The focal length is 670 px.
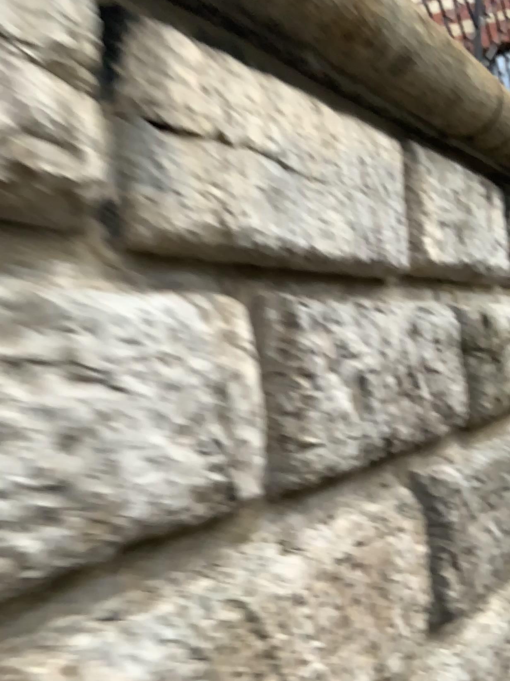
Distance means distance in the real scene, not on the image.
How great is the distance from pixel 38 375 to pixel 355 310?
81cm

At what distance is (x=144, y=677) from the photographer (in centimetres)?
82

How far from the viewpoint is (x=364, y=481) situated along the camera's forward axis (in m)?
1.47

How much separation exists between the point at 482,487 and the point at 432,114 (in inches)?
42.2

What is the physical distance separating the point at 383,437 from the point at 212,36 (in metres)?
0.88

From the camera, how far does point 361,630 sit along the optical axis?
1250 millimetres

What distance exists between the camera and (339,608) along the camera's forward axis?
1188mm

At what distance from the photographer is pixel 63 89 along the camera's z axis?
807 mm

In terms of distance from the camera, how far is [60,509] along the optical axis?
0.76m

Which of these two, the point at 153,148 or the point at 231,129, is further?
the point at 231,129

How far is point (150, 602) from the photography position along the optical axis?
913 millimetres

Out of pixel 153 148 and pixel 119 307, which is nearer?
pixel 119 307

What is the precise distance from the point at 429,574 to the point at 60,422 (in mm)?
1106

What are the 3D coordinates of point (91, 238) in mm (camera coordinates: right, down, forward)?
(-230, -143, 941)

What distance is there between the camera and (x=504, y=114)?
1.99 metres

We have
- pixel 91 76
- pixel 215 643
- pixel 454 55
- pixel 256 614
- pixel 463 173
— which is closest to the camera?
pixel 91 76

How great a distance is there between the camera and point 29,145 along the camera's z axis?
777mm

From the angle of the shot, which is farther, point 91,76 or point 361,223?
point 361,223

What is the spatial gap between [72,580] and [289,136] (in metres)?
0.82

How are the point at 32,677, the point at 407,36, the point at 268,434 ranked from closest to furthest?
1. the point at 32,677
2. the point at 268,434
3. the point at 407,36

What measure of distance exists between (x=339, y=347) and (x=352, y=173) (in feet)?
1.25

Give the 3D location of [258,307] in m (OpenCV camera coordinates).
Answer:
(0.01, -0.06, 1.19)

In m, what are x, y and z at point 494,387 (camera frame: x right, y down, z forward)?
(0.76, 0.15, 2.10)
